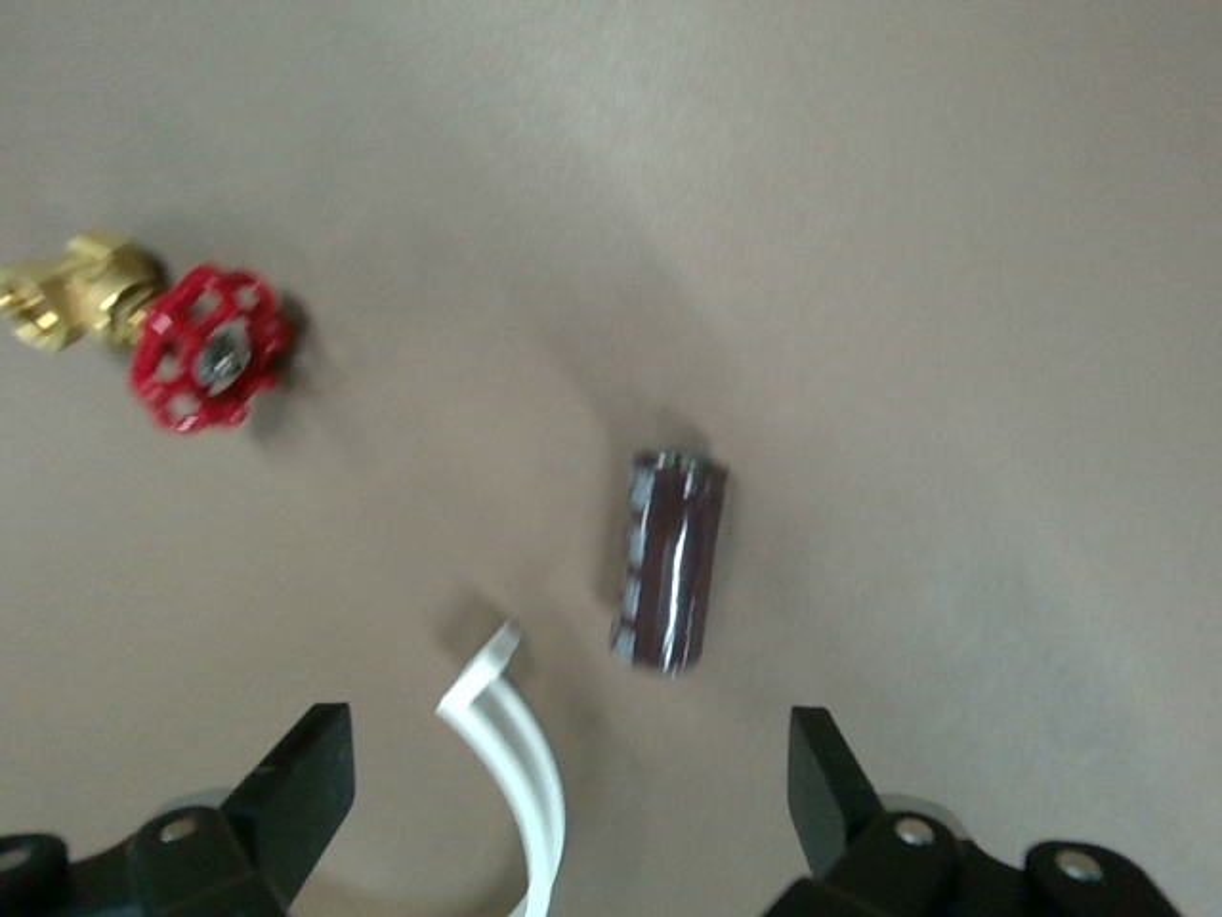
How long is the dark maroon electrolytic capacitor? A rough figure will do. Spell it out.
seven centimetres
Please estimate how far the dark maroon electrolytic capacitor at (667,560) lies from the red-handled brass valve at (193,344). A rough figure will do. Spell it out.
fourteen centimetres
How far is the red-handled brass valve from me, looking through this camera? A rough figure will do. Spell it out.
twenty centimetres
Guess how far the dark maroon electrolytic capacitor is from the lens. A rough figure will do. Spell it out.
twenty-one centimetres
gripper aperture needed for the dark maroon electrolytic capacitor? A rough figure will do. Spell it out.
three centimetres
